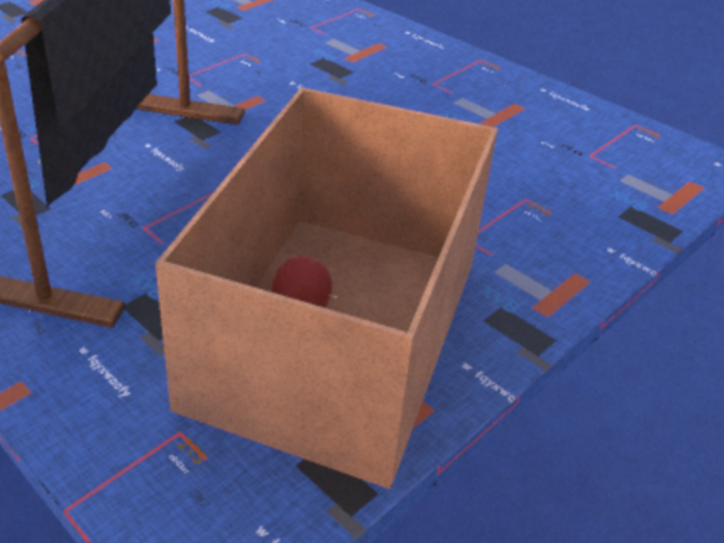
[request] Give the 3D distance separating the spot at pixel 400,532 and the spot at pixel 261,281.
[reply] 94.2 centimetres
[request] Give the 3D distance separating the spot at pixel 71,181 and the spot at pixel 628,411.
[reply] 144.6 centimetres
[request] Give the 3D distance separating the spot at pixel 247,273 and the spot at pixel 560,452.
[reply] 119.4 centimetres
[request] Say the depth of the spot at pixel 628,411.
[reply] 193.9 centimetres
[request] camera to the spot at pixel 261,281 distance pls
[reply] 87.2 centimetres
